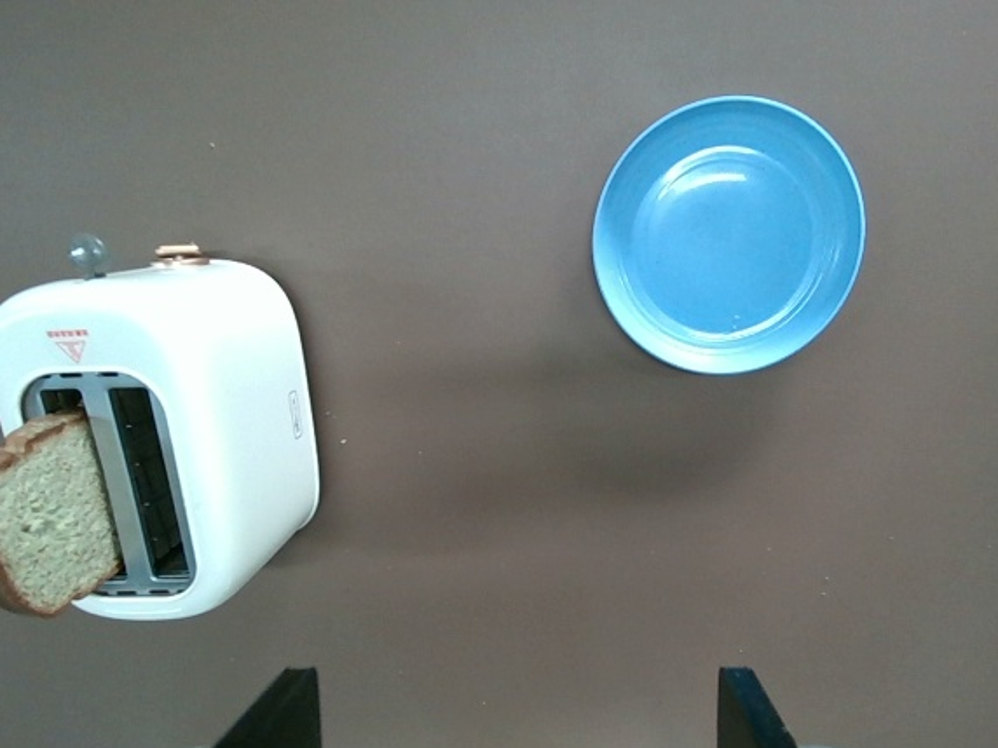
Q: Which direction, right or left, would you tug the toaster to get it farther from the middle of the image?
A: left
Q: Would swinging the camera right bring the toaster closer to the middle of the image?
A: no
